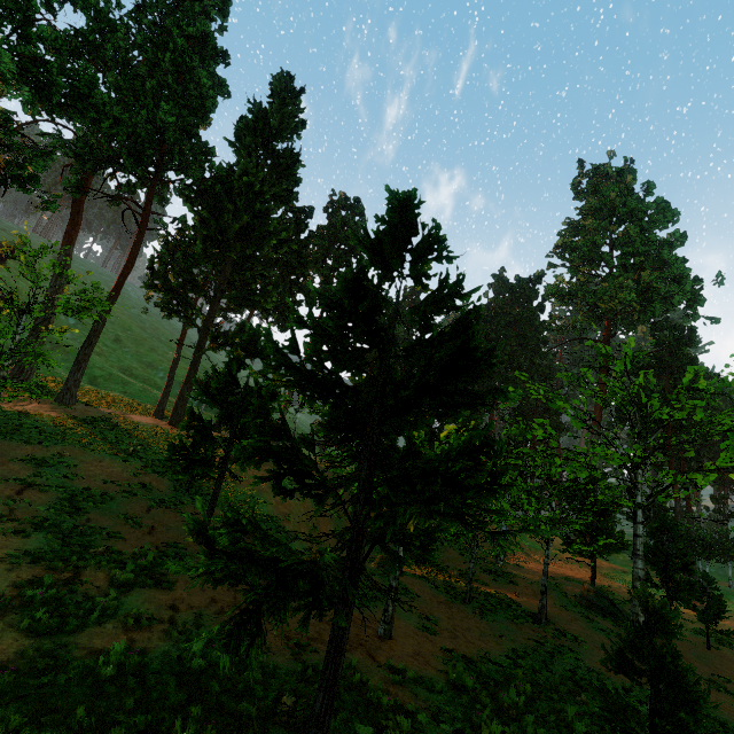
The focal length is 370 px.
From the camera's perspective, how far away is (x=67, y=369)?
113 feet

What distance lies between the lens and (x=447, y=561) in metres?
25.0

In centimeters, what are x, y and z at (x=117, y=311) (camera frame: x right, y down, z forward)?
(-3995, -891, 5878)

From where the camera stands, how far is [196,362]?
28.6 metres

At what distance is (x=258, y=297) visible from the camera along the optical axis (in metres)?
29.4

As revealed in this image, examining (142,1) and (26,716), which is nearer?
(26,716)

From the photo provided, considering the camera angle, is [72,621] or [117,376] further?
[117,376]

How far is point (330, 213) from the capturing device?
41781 mm

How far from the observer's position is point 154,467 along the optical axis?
1953 cm

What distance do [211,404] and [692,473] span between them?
758 inches

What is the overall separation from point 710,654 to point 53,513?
99.3 feet

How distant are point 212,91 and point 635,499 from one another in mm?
42224

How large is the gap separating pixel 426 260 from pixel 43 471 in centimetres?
1779

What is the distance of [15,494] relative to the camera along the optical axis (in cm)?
1294

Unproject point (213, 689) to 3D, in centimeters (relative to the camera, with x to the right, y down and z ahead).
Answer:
(-256, 539, 613)

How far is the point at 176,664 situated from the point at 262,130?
36403mm

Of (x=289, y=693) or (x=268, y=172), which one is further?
(x=268, y=172)

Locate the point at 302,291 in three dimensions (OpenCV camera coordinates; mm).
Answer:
(-6638, -7695, 37594)

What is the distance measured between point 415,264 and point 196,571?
5438 millimetres

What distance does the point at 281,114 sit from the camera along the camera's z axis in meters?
31.7

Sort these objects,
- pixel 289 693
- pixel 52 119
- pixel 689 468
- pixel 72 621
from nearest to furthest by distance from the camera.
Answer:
pixel 289 693, pixel 72 621, pixel 52 119, pixel 689 468

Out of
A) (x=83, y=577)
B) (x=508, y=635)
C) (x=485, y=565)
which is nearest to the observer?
(x=83, y=577)

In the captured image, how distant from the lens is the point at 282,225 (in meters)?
33.2
